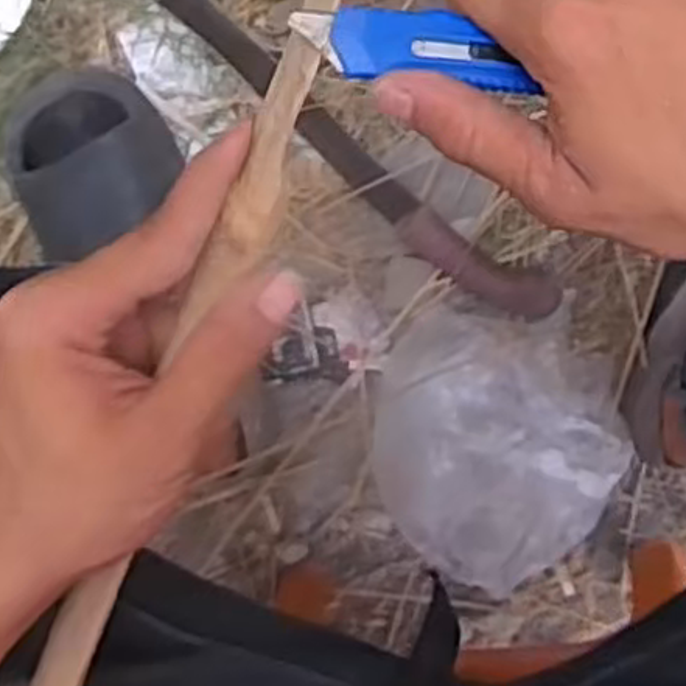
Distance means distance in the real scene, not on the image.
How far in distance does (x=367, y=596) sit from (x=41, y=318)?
0.599 meters

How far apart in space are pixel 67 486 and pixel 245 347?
6.4cm

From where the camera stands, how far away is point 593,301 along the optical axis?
0.811 m

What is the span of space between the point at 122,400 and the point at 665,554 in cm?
62.0

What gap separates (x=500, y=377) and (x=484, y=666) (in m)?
0.237

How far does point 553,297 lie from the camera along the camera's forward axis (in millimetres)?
779

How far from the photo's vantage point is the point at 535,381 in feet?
2.546

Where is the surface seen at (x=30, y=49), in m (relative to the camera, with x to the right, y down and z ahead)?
(-0.237, -0.225, 0.800)

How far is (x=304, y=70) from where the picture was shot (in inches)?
12.30

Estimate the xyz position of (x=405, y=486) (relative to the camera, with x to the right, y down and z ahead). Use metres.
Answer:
(0.046, 0.100, 0.778)

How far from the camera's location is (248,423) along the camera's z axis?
771 millimetres

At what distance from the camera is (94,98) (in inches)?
30.54

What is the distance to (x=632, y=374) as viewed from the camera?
761mm

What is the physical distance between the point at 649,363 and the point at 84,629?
18.84 inches

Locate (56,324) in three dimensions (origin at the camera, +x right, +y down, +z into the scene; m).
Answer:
(-0.085, -0.007, 0.325)

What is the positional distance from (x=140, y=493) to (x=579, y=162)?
0.537 feet

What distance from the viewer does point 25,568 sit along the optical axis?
33.9 cm

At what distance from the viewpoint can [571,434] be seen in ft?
2.502
